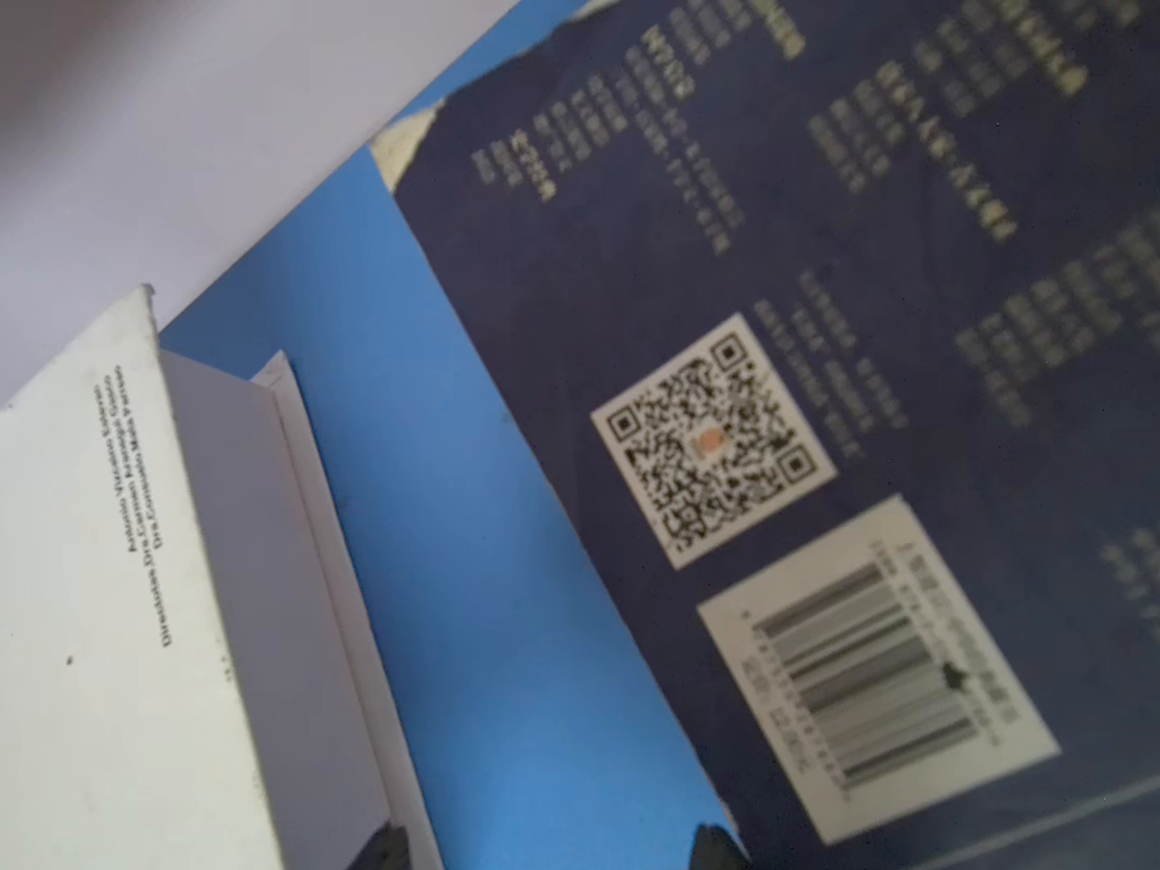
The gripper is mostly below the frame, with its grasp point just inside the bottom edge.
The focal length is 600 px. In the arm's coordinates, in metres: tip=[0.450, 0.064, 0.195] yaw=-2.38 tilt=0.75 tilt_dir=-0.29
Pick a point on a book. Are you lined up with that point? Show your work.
Book: at (83, 768)
Spot straight below the gripper: (616, 795)
Error right in the image ≈ -0.107 m
Error up in the image ≈ 0.005 m
Image right, in the arm's axes = (cos(yaw), sin(yaw)) = (cos(-2.38), sin(-2.38)) = (-0.724, -0.690)
Image up, in the arm's axes = (-sin(yaw), cos(yaw)) = (0.690, -0.724)
Move = error right × image right + error up × image up = -0.107 × (-0.724, -0.690) + 0.005 × (0.690, -0.724) = (0.081, 0.070) m
New position = tip + move = (0.450, 0.064) + (0.081, 0.070) = (0.531, 0.134) m
Distance to move = √(0.081² + 0.070²) = 0.107 m
Lined up (within 0.02 m)? 0.107 ≥ 0.02, so no
